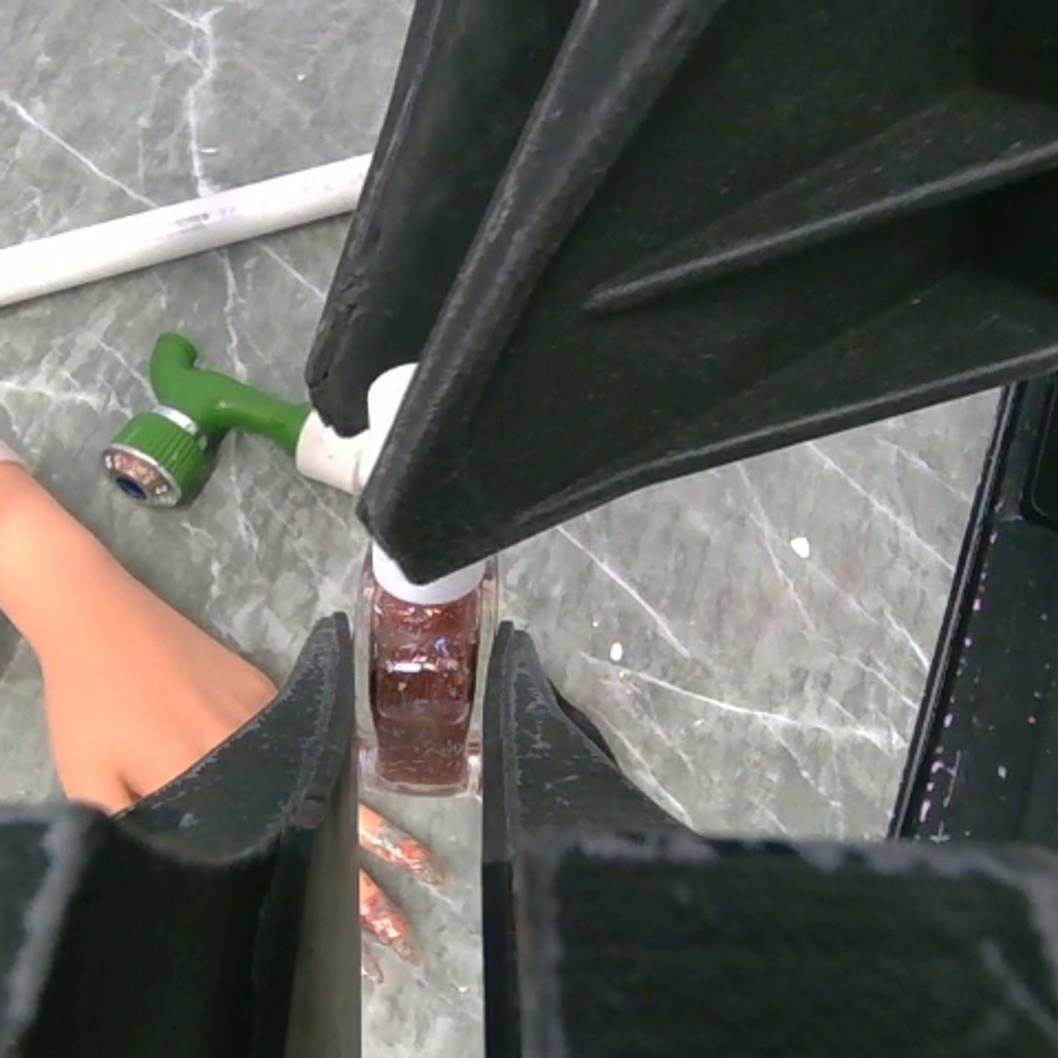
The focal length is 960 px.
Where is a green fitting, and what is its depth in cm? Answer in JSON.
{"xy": [155, 461], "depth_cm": 40.8}
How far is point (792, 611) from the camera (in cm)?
43.9
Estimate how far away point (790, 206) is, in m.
0.09
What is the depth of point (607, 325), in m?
0.10
